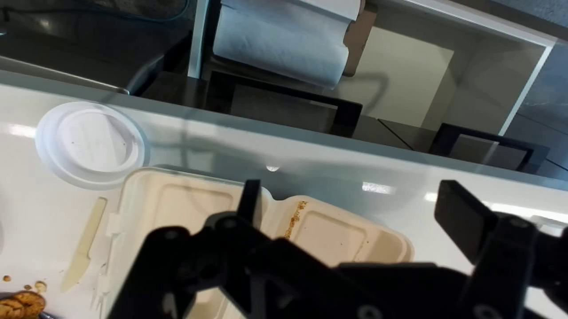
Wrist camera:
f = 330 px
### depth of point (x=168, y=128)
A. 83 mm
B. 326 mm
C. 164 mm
B

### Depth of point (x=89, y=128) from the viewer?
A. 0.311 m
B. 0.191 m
A

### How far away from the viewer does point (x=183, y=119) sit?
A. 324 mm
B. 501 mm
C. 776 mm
A

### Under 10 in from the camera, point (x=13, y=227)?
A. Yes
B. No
B

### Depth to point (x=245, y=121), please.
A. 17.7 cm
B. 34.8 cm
B

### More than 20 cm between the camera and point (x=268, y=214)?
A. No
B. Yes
B

